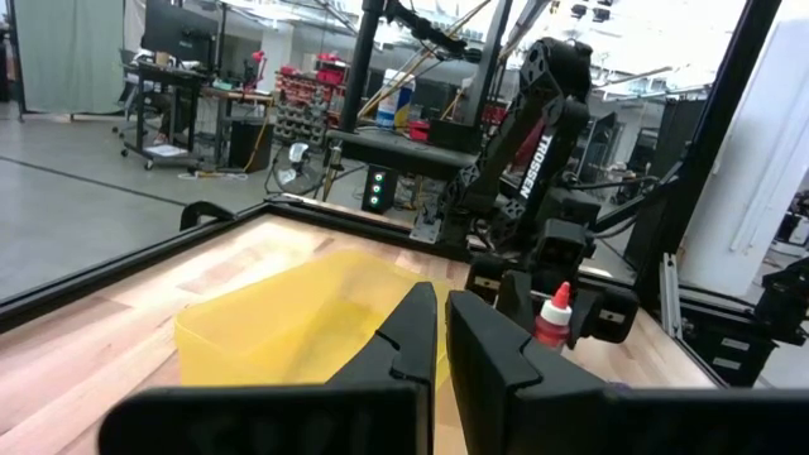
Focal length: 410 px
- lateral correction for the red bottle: Right
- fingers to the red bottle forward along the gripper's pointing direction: 21.7 cm
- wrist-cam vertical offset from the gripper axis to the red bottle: Down: 13.3 cm
